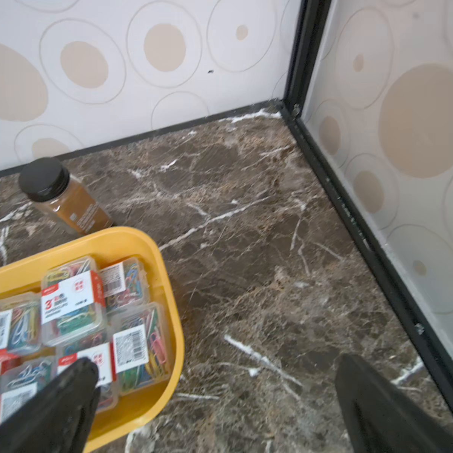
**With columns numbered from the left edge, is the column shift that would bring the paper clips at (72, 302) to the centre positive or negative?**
positive

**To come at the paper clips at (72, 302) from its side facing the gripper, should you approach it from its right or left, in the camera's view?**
right

